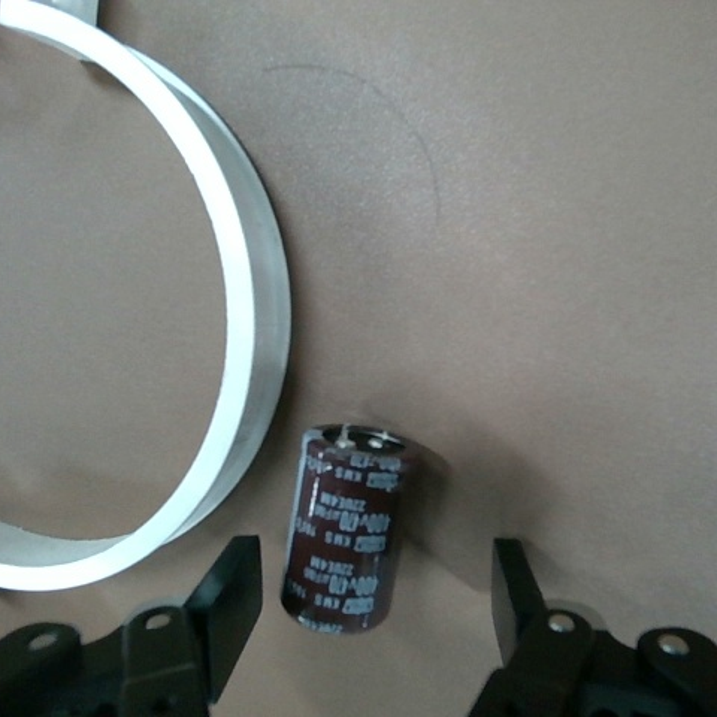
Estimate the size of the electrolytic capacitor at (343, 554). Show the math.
True size ≈ 5.0 cm
Edges: (330, 632), (365, 425)
Apparent size = √((365 − 330)² + (632 − 425)²) = 210 px
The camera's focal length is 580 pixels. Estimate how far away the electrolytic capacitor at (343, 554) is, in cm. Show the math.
Depth = focal length × true size / apparent size = 580 × 5.0 / 210 = 13.8 cm
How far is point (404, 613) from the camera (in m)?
0.166
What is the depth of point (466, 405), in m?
0.157
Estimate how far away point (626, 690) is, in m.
0.101
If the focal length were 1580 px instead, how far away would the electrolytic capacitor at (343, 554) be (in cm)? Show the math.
Depth = focal length × true size / apparent size = 1580 × 5.0 / 210 = 37.6 cm
